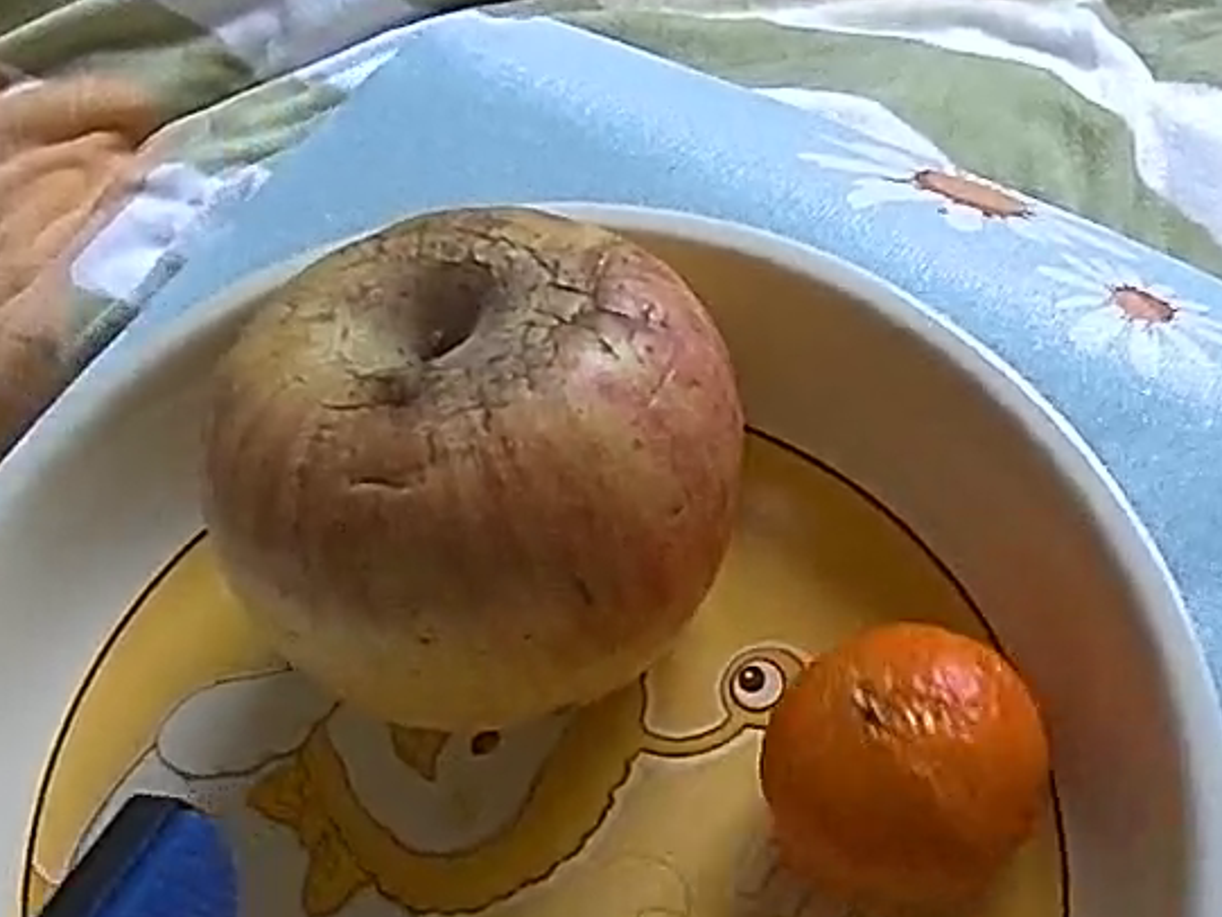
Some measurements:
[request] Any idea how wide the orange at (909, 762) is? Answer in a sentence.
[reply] From the image, the width of the orange at (909, 762) is estimated at 36 mm.
